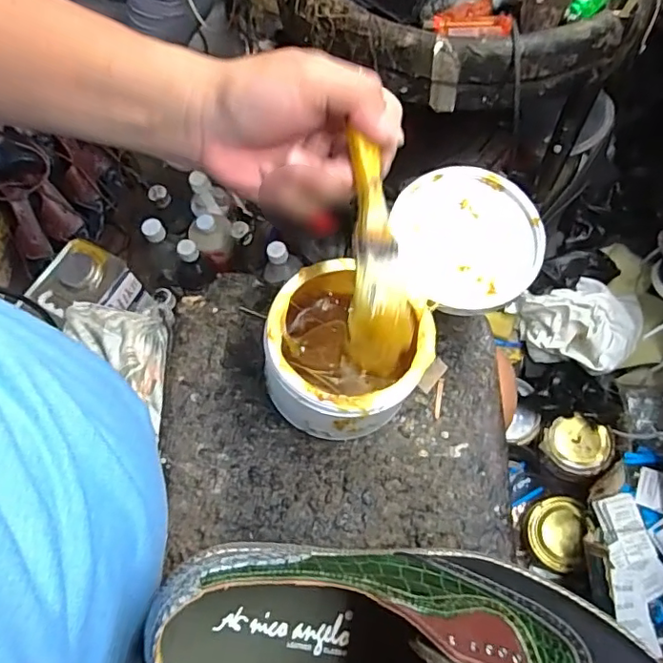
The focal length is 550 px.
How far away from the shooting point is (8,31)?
301mm

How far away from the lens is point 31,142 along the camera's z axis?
0.945 metres

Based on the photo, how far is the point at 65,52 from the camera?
30.6 cm

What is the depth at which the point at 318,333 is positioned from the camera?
1.299ft

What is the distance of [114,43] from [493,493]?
37.5 cm

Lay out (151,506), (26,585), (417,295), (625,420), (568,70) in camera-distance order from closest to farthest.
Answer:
(26,585), (151,506), (417,295), (568,70), (625,420)

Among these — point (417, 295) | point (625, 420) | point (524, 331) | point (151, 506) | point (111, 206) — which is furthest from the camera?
point (111, 206)

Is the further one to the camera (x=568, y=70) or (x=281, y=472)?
(x=568, y=70)

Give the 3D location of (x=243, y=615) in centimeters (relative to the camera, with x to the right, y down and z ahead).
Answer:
(-4.7, 15.3, 29.1)

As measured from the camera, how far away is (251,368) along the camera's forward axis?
412 millimetres

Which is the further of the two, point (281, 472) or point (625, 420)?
point (625, 420)

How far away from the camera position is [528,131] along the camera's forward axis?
29.72 inches

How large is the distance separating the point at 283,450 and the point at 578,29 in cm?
43.8

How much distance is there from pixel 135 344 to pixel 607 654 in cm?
37.3

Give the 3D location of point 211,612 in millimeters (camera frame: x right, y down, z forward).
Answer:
(-63, 149, 288)

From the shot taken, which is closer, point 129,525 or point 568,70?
point 129,525

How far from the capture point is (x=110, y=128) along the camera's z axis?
1.077 feet

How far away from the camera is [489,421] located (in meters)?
0.419

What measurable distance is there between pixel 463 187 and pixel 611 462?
21.29 inches

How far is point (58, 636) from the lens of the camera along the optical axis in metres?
0.236

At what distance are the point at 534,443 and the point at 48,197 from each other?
89.9 cm

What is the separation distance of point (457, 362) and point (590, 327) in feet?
1.176

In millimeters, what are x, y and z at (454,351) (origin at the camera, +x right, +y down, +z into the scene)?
(101, 17, 443)
